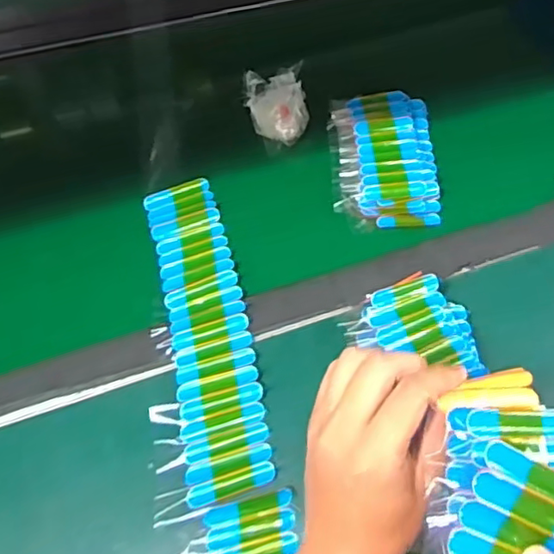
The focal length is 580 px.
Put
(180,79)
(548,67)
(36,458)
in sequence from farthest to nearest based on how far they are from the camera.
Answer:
(180,79) > (548,67) > (36,458)

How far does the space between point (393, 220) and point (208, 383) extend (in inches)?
8.58

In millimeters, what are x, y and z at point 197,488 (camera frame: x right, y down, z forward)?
(-48, 147, 488)

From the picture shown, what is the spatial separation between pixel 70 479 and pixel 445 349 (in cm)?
29.8

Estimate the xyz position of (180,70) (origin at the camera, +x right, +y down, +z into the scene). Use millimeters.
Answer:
(-130, -300, 840)

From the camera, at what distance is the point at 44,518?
518mm

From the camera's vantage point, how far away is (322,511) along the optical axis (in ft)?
1.145

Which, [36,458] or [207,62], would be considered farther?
[207,62]

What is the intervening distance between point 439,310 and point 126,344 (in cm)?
32.4

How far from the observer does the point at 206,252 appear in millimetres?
584

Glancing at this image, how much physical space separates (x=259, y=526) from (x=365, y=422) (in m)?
0.185

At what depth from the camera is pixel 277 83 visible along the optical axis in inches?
24.36

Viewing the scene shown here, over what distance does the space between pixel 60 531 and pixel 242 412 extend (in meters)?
0.144

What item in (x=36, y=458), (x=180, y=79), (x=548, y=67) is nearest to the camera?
(x=36, y=458)

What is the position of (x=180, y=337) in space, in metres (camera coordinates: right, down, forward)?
(-0.072, 0.044, 0.541)

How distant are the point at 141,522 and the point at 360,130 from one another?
387 millimetres

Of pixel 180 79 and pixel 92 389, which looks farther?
pixel 180 79

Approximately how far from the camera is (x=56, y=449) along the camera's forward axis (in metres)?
0.528

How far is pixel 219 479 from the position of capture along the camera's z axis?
489 millimetres

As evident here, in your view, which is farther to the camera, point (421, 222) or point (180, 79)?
point (180, 79)

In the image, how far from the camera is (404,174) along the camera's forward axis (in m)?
0.561

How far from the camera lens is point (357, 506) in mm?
333

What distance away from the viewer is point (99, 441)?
1.716 ft
